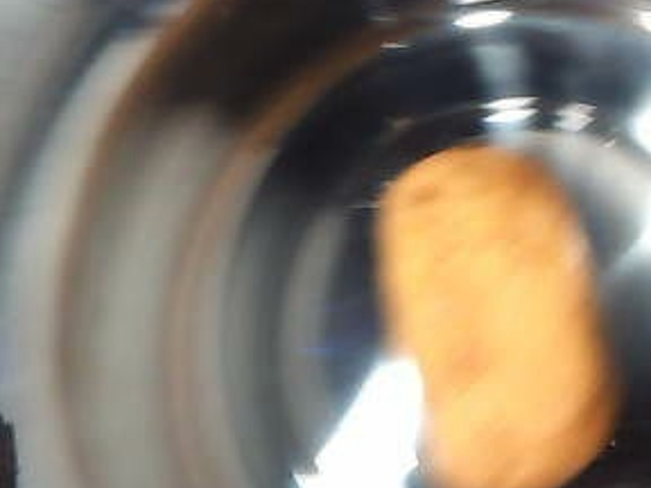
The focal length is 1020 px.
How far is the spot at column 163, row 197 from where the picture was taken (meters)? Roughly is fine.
0.27 meters.
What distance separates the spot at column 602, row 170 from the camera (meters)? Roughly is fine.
Estimated at 0.28 meters.
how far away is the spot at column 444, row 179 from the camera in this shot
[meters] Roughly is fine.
The spot at column 444, row 179 sits about 0.27 meters away.
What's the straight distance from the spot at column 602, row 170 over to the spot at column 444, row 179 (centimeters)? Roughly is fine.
The distance is about 5 centimeters.
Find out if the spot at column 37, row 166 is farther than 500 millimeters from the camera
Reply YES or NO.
NO
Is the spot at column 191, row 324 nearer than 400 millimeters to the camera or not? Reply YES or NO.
YES
